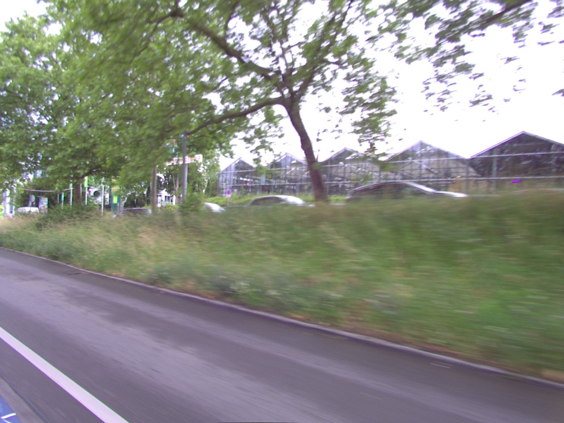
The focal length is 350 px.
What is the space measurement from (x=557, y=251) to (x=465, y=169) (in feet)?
92.2

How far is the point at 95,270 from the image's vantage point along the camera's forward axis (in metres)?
10.0

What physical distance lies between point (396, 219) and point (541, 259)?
2949mm

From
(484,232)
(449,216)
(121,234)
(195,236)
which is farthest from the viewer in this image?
(121,234)

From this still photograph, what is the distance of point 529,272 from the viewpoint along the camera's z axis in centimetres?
537

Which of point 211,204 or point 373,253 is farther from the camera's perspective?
point 211,204

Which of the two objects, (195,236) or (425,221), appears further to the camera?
(195,236)

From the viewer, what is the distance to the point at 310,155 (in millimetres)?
11855

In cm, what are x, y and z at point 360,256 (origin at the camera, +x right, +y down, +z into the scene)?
(162, 90, 746)

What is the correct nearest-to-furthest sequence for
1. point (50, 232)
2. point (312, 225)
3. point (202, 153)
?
point (312, 225) < point (50, 232) < point (202, 153)

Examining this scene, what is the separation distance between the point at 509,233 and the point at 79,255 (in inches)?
482

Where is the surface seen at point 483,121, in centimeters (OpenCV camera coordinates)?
(675, -295, 1231)

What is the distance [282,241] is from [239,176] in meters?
29.4

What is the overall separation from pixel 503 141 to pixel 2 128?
29.4 meters

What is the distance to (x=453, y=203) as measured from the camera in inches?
318

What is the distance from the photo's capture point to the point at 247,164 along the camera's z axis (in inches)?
1450

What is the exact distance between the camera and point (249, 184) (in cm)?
4200

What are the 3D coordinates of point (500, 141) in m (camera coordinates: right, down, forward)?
(14.30, -4.45, 24.14)

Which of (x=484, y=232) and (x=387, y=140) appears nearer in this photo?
(x=484, y=232)

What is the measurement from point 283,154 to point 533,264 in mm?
11239

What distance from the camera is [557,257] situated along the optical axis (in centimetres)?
522

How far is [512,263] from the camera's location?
5539mm

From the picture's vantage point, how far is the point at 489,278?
19.4ft
